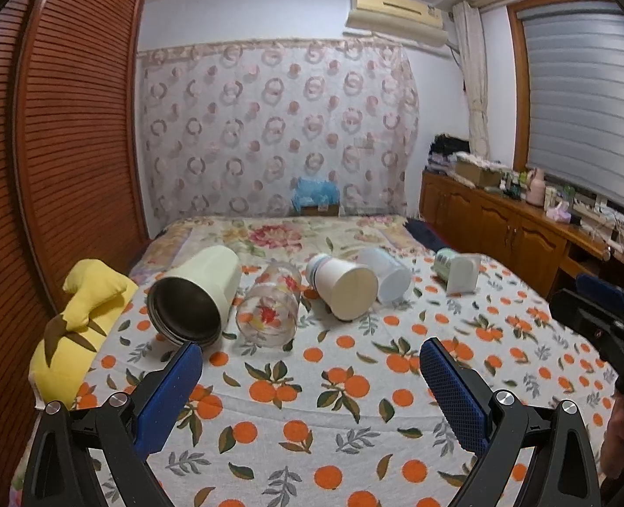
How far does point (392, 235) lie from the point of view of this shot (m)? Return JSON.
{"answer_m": 1.364}
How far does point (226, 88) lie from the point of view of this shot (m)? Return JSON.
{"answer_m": 1.743}
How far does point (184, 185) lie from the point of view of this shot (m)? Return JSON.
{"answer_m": 2.003}
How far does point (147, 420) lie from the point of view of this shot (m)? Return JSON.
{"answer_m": 0.058}
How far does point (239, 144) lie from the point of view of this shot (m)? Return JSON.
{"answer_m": 1.955}
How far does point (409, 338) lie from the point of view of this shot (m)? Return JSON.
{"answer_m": 0.292}
